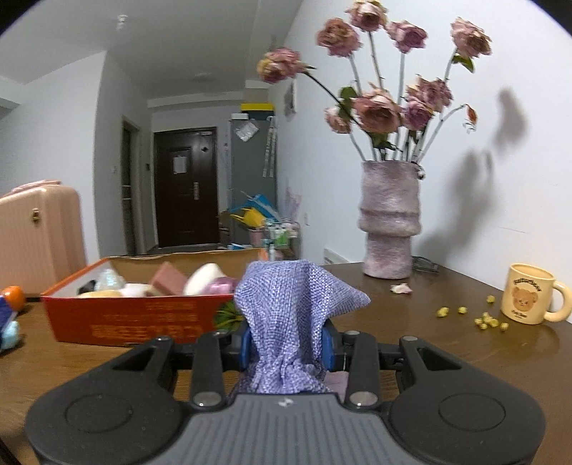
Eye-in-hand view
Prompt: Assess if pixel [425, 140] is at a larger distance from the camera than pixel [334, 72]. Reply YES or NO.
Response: NO

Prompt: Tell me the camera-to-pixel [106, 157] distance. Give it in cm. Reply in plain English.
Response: The depth is 233.8 cm.

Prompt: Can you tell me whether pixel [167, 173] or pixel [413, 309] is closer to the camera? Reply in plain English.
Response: Should be pixel [413, 309].

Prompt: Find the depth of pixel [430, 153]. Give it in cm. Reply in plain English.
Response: It's about 60.6 cm away.

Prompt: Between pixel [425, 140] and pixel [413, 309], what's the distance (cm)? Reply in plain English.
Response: Around 50.6 cm, point to point.

